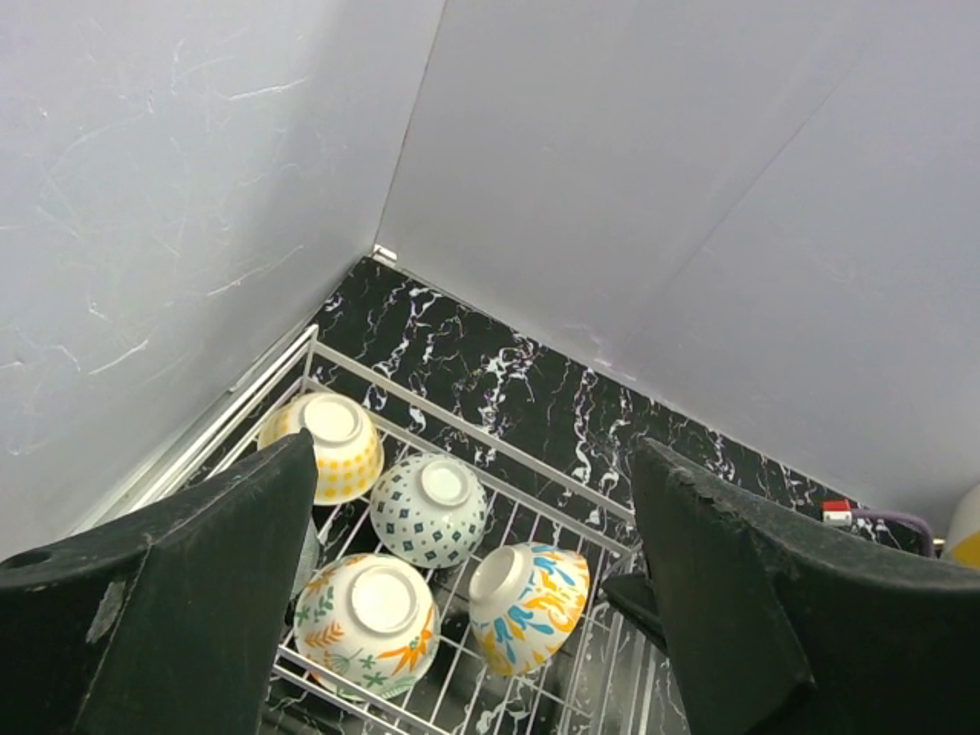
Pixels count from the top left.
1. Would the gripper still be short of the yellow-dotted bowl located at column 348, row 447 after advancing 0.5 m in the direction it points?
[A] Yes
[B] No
B
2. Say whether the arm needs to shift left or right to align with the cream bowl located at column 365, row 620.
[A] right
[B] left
B
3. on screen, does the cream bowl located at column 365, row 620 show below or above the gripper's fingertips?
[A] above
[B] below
B
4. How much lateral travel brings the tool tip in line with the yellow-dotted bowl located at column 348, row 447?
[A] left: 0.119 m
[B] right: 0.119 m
A
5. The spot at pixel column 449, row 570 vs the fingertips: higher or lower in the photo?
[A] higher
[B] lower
B
